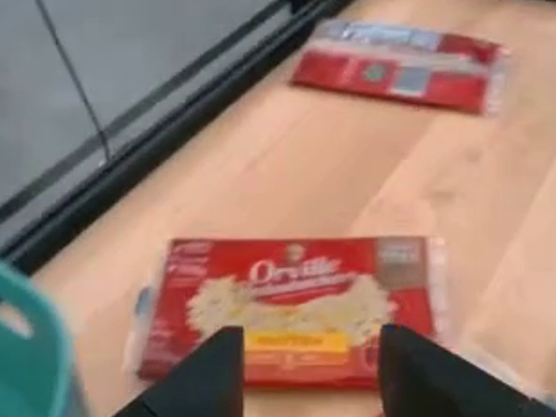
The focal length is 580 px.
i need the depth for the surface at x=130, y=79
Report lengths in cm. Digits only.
233
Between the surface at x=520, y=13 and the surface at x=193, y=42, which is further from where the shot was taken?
surface at x=193, y=42
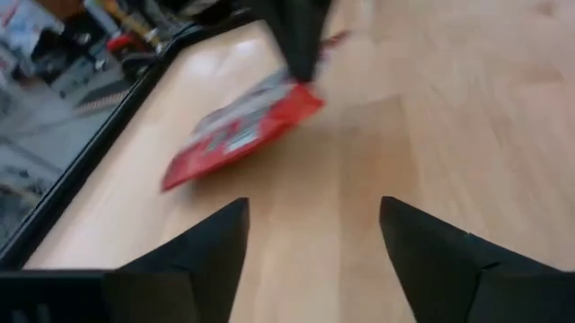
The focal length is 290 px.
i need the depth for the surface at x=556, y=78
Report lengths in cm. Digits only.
18
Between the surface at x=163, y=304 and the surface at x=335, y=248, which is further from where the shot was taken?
surface at x=335, y=248
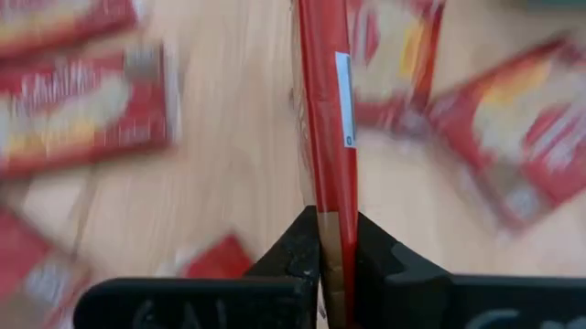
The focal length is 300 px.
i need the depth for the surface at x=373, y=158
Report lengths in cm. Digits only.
21
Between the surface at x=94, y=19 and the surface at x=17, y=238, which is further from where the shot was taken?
surface at x=94, y=19
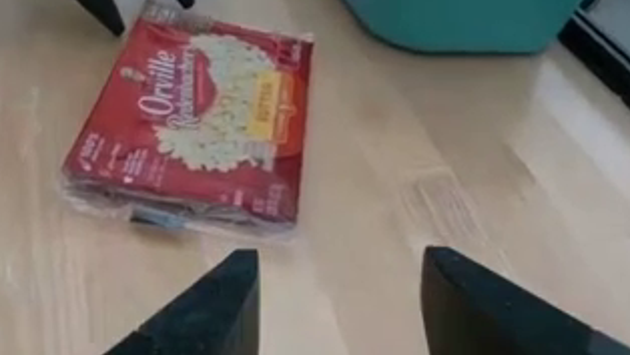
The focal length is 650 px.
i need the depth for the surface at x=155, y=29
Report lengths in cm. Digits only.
36
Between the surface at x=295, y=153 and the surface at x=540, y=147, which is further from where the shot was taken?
surface at x=540, y=147
